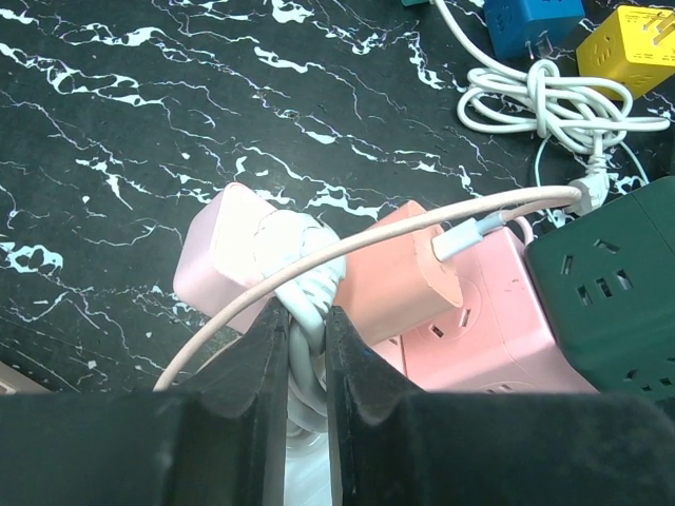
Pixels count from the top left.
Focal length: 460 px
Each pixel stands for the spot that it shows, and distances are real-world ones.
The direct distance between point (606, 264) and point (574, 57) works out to 41.2 centimeters.
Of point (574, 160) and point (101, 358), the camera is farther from point (574, 160).
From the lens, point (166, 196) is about 38.3 centimeters away.
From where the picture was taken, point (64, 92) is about 38.4 centimeters away.
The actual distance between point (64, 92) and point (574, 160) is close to 47.8 centimeters.
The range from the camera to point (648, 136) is 47.9 centimeters.
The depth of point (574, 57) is 48.0 centimeters.
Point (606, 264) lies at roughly 15.7 centimeters from the camera.
